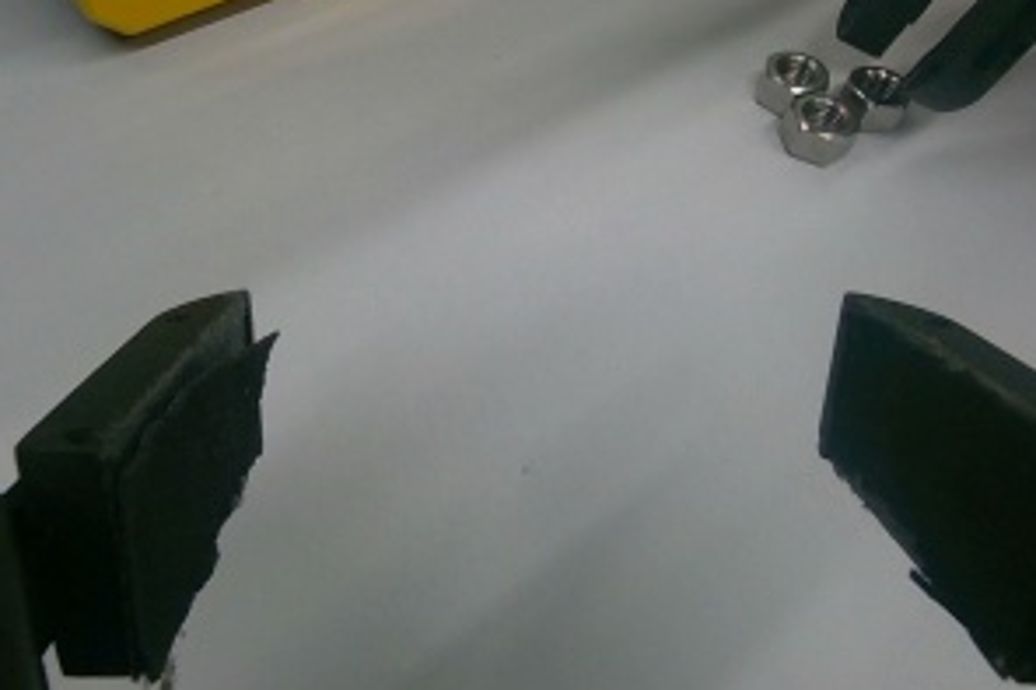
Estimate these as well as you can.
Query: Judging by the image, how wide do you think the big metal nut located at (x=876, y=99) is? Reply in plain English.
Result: About 0.021 metres.
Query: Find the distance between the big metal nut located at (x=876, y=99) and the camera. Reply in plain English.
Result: It's about 0.257 metres away.
